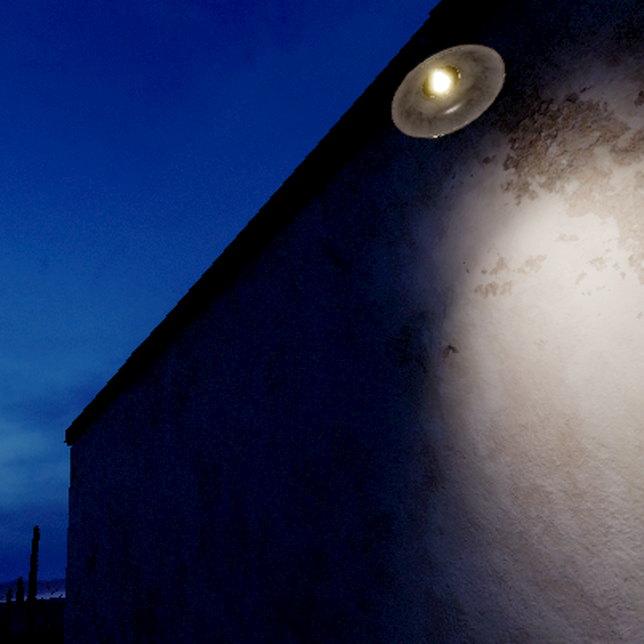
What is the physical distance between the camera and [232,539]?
12.9 feet

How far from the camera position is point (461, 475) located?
249 centimetres

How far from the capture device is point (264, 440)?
3755 millimetres

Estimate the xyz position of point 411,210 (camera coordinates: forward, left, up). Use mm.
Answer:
(2919, -484, 632)

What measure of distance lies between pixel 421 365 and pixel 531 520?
84cm

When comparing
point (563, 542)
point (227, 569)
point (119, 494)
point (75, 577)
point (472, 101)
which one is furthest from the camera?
point (75, 577)

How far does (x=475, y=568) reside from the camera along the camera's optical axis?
2.39m

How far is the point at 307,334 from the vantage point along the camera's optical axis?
3.51 meters

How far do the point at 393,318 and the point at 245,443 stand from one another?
67.6 inches

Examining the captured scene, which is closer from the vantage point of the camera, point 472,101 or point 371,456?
point 472,101

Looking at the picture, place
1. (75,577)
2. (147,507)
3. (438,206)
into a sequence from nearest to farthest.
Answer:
(438,206) < (147,507) < (75,577)

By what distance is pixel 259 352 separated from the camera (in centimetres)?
395

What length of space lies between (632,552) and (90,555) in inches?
257

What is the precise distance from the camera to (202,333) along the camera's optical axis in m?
4.79

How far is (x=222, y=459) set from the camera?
4180 mm

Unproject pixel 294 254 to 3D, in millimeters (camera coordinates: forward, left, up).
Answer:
(3749, 216, 500)

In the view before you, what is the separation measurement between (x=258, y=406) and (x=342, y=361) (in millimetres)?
989

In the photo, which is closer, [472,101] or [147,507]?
[472,101]

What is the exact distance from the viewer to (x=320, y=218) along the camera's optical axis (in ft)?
11.7

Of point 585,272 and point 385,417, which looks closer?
point 585,272

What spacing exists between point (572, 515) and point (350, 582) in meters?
1.34

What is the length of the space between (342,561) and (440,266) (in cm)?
174

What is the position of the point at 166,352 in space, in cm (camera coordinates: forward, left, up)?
(540, 170, -32)
